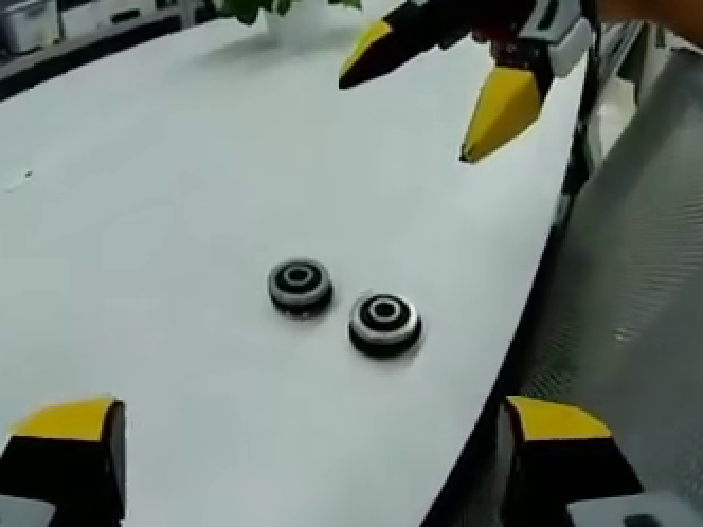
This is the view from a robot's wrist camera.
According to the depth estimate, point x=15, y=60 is 155.5 centimeters from the camera.
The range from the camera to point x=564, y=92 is 62.1 centimeters.
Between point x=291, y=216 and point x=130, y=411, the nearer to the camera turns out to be point x=130, y=411.
